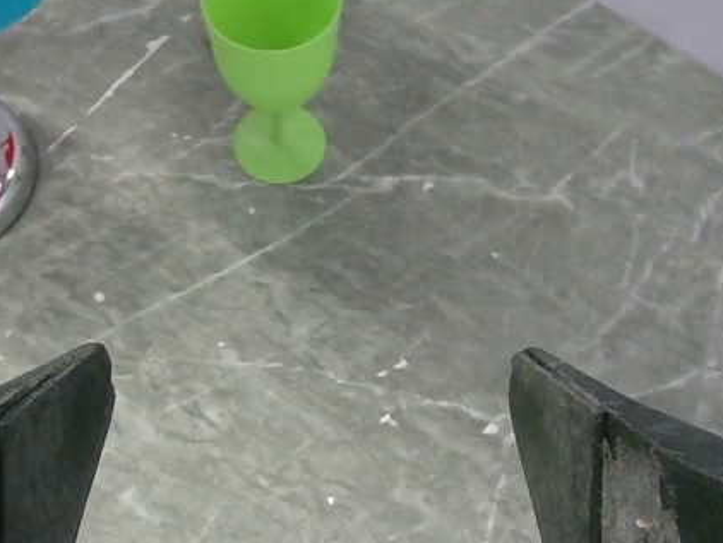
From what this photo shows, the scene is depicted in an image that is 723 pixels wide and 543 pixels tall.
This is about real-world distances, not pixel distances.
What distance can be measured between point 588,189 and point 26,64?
0.477m

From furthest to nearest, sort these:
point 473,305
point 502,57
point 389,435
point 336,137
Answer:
point 502,57 > point 336,137 > point 473,305 > point 389,435

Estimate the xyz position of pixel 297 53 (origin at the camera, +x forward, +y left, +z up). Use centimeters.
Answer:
(38.4, 3.7, 12.4)

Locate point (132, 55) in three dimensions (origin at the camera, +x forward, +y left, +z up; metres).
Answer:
(0.564, 0.194, 0.183)

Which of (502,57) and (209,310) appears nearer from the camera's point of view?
(209,310)

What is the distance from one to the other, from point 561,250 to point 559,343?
75mm

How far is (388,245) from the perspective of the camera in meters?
0.522

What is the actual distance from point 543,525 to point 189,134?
0.475 meters

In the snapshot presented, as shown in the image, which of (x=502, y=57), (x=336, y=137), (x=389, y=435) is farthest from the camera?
(x=502, y=57)

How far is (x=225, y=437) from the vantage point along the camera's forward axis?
46.2 cm

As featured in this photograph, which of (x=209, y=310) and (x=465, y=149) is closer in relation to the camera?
(x=209, y=310)

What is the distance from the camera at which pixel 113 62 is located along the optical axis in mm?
560

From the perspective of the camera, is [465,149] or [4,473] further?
[465,149]

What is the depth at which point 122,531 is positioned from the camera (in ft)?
1.429

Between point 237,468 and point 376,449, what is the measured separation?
96mm

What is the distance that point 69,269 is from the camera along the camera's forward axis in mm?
494

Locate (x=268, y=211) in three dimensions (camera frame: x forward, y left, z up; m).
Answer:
(0.524, 0.073, 0.047)

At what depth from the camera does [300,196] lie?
53.1 cm

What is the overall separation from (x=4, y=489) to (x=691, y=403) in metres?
0.503

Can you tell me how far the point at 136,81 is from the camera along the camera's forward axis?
555 mm

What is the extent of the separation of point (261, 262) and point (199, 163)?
99 mm

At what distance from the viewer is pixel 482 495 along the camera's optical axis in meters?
0.463

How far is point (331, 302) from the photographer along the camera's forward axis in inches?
19.76
